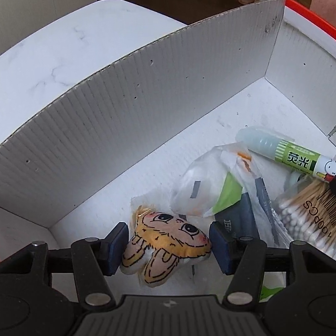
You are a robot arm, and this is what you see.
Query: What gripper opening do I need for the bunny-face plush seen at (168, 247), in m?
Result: About 0.040 m across.
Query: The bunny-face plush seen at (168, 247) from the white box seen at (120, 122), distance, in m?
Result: I'd say 0.085 m.
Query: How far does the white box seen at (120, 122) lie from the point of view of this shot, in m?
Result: Depth: 0.156 m.
